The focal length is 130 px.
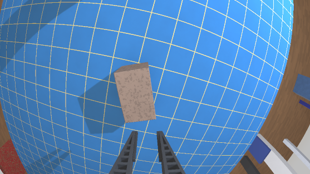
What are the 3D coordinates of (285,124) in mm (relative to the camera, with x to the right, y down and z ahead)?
(2390, 645, 1557)

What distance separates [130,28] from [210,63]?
0.176 metres

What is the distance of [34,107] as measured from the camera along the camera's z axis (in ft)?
0.881

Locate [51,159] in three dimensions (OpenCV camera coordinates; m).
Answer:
(-0.368, 0.258, 0.330)

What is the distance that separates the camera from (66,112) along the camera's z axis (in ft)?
0.916

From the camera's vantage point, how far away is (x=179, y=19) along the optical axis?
237 mm

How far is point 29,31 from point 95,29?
0.195m

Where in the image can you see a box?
(135, 92)

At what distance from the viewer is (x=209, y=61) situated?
0.871 ft

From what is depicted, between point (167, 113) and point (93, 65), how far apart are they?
0.621ft

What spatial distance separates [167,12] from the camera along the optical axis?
0.232 meters

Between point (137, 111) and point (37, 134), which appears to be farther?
point (37, 134)

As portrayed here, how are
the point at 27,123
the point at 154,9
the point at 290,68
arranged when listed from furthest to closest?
the point at 290,68 → the point at 27,123 → the point at 154,9

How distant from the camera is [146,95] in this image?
0.668ft

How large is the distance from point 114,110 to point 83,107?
0.077 m

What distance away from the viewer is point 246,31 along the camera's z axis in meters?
0.248

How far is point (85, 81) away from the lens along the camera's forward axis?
26.1 centimetres

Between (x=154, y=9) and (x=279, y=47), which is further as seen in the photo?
(x=279, y=47)
